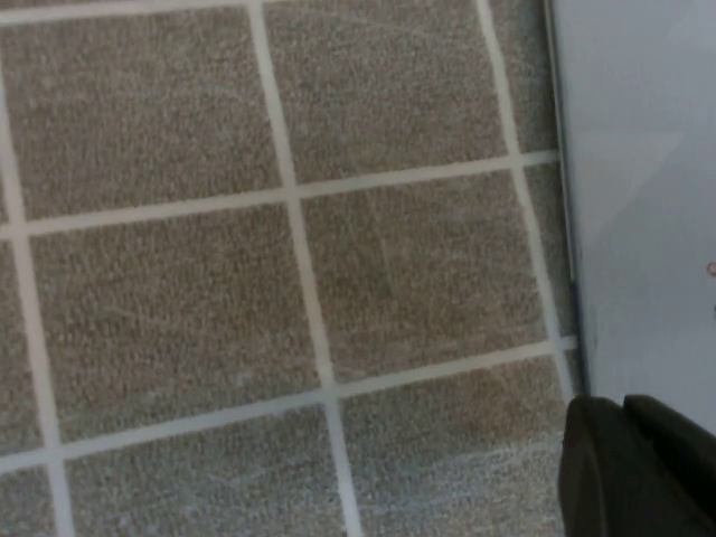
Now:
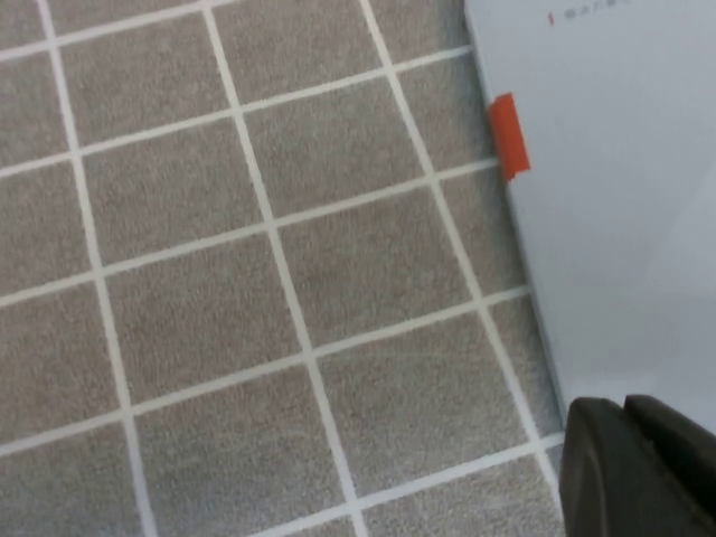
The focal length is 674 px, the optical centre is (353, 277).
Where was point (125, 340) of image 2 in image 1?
out of view
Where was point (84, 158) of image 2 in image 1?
out of view
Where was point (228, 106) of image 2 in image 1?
out of view
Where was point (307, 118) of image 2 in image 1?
out of view
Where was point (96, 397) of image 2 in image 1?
out of view
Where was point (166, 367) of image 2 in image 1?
out of view
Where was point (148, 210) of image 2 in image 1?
out of view
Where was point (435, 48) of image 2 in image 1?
out of view
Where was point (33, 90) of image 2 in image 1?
out of view
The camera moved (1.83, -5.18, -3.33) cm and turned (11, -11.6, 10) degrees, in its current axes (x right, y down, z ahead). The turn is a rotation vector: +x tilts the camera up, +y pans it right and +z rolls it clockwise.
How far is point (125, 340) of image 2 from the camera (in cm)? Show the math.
In image 1: out of view, so can't triangulate
Depth ≈ 20.0 cm
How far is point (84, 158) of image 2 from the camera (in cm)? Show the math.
In image 1: out of view, so can't triangulate
Depth ≈ 22.4 cm
